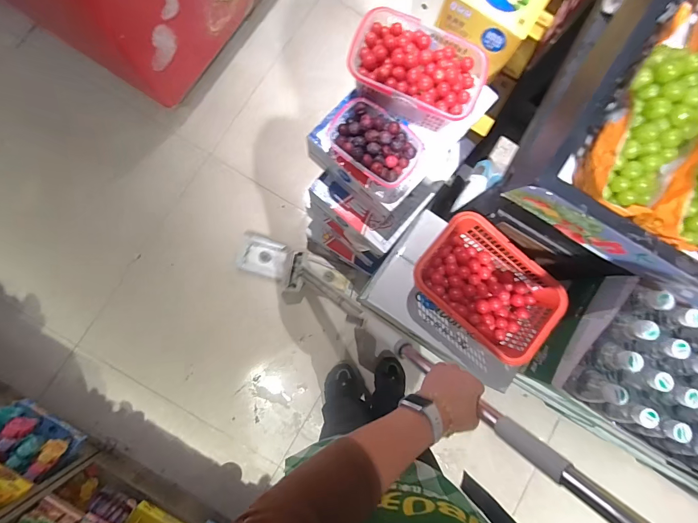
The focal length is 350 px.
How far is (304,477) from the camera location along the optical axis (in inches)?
13.54

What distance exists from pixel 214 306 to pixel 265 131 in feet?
2.176

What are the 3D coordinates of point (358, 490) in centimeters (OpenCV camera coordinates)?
(1.0, 22.8, 35.2)

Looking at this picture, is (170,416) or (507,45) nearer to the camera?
(507,45)

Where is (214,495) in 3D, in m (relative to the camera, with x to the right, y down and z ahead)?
(-0.439, 0.762, 1.149)

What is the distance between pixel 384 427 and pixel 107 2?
3.737 ft

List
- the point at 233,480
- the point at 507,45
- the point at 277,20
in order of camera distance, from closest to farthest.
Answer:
the point at 507,45 → the point at 233,480 → the point at 277,20

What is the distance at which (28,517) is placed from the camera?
826 mm

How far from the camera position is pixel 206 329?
1.250 metres

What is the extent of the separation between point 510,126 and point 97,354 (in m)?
1.669

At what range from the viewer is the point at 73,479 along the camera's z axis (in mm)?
979

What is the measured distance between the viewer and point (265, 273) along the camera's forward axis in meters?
1.225

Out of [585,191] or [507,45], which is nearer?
[585,191]

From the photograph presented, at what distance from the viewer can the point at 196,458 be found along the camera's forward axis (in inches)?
45.94

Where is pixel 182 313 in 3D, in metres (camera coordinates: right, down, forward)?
(-0.585, 0.183, 1.237)

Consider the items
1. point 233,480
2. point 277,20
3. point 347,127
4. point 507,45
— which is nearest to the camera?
point 347,127

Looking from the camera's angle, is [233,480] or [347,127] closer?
[347,127]

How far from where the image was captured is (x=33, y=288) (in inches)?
47.13

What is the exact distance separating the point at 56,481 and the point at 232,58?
1.419 m

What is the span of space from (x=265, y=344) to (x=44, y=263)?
2.630 ft

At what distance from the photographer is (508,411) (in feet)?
4.228

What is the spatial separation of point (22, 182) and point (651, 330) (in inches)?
71.28

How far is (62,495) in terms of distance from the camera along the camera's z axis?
3.032 ft
